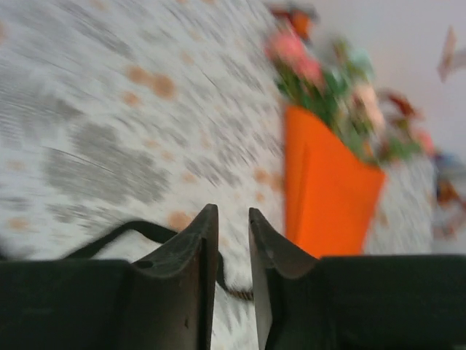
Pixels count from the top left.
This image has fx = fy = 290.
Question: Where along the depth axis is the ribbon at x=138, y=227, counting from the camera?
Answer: about 38.8 cm

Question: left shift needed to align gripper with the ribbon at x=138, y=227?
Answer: yes

